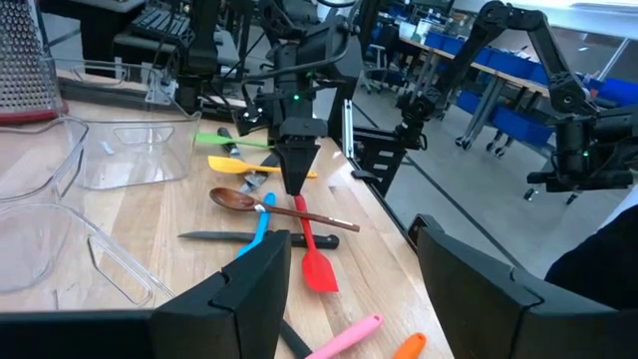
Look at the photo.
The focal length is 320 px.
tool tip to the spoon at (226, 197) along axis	33.3 cm
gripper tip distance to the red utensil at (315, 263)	30.1 cm
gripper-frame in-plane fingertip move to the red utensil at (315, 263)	Left by 1.9 cm, then down by 17.4 cm
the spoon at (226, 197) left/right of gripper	Left
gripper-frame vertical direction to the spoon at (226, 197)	Down
